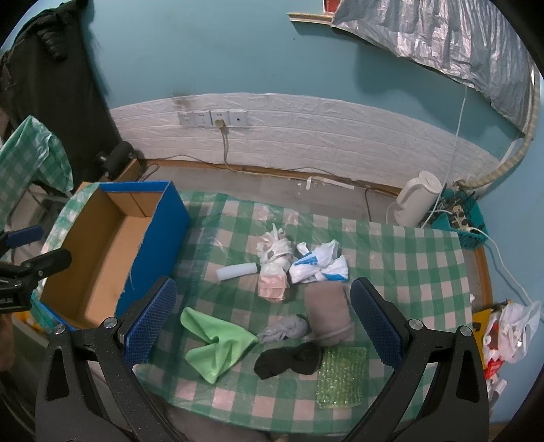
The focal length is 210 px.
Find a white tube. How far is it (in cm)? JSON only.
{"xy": [236, 271], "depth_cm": 34.5}
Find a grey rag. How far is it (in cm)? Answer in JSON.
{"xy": [284, 328], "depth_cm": 28.3}
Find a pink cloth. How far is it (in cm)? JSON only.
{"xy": [272, 286], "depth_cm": 31.2}
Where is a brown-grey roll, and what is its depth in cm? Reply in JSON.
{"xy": [328, 311], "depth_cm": 27.1}
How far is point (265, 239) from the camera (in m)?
0.349
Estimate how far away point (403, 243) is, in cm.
36.7
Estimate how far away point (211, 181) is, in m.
1.023
